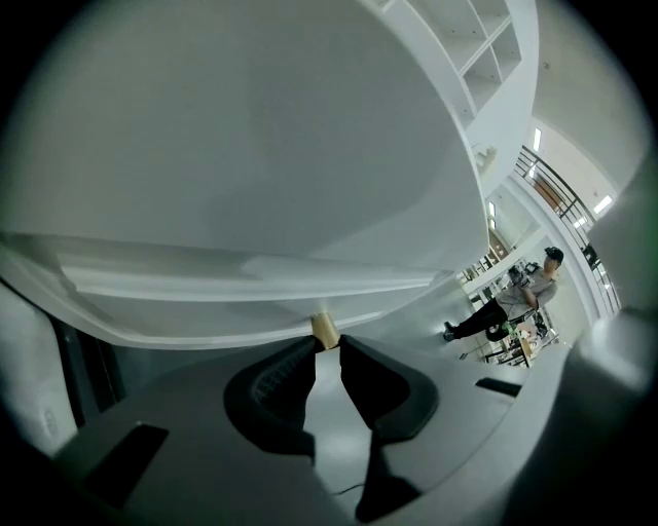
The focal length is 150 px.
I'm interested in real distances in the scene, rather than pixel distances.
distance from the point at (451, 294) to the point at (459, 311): 35 cm
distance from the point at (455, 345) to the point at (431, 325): 73 cm
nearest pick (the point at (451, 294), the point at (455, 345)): the point at (455, 345)
